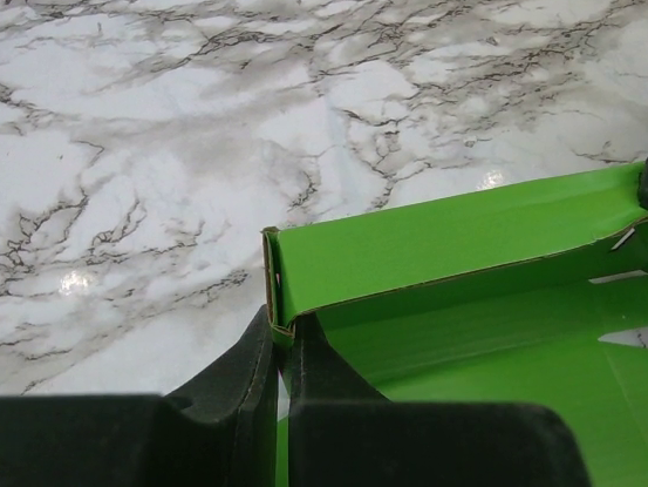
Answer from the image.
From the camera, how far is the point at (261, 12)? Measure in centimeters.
approximately 25.5 centimeters
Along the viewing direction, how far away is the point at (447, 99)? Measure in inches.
approximately 9.2 inches
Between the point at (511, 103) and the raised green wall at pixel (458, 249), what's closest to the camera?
the raised green wall at pixel (458, 249)
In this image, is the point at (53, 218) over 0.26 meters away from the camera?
no
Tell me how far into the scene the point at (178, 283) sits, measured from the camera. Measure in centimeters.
approximately 18.9 centimeters
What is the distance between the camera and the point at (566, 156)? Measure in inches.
approximately 8.7 inches
